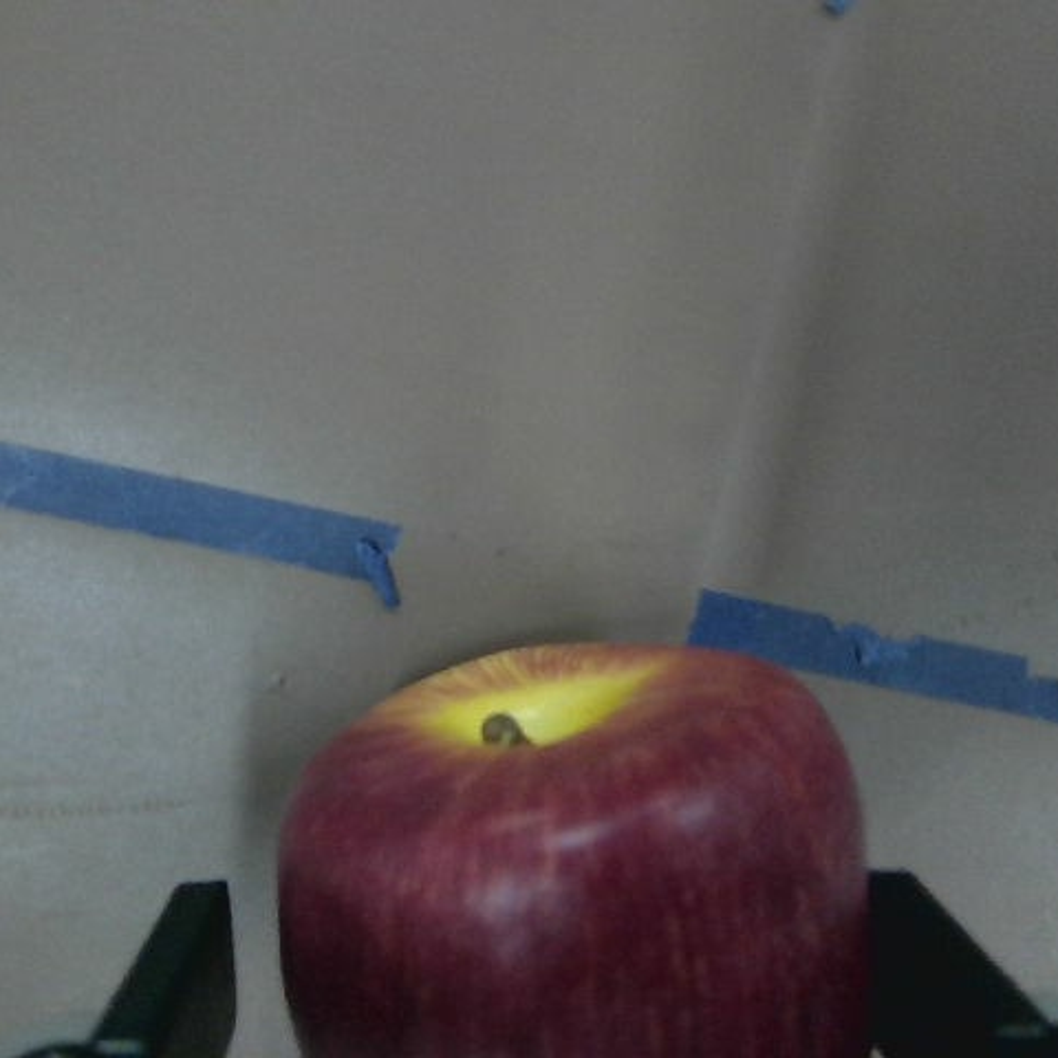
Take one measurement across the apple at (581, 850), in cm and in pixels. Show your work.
Physical size ≈ 7.8 cm
Endpoints: (281, 850), (862, 850)
Size in the image = 862 - 281 = 581 px
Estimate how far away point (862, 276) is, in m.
0.167
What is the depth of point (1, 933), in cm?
16.9
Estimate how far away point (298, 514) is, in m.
0.165
